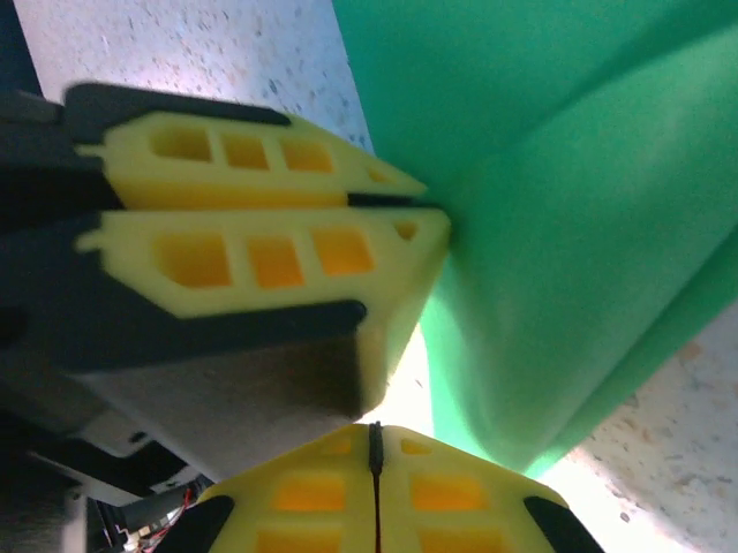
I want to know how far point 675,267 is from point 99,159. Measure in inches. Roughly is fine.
3
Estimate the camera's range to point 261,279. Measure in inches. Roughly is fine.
3
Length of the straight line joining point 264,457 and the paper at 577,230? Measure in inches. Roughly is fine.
3
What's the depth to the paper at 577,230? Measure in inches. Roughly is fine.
3
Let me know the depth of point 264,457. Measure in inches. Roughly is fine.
3
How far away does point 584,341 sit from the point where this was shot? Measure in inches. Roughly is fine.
3
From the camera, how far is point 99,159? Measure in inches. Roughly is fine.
3
